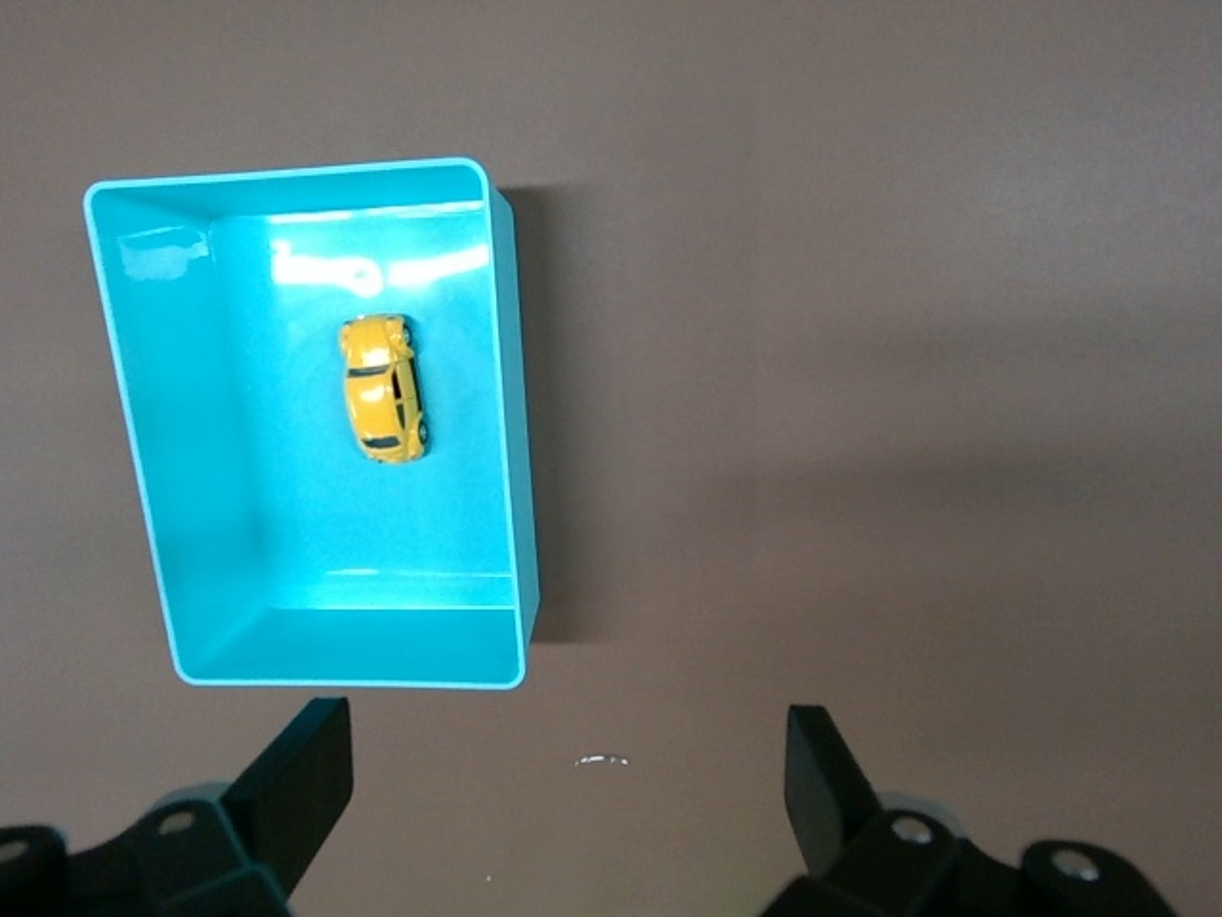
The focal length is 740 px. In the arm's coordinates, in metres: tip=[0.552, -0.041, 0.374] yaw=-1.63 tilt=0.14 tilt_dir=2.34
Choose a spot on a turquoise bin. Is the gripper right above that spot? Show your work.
Turquoise bin: at (329, 423)
Going straight down, the gripper lands at: (651, 453)
Offset right in the picture ≈ -0.238 m
Offset up in the picture ≈ 0.026 m
Picture right, in the arm's axes = (cos(yaw), sin(yaw)) = (cos(-1.63), sin(-1.63)) = (-0.059, -0.998)
Picture up, in the arm's axes = (-sin(yaw), cos(yaw)) = (0.998, -0.059)
Move = offset right × picture right + offset up × picture up = -0.238 × (-0.059, -0.998) + 0.026 × (0.998, -0.059) = (0.040, 0.236) m
Target = tip + move = (0.552, -0.041) + (0.040, 0.236) = (0.592, 0.195) m
Length of the move = √(0.040² + 0.236²) = 0.239 m
Lined up (within 0.02 m)? 0.239 ≥ 0.02, so no
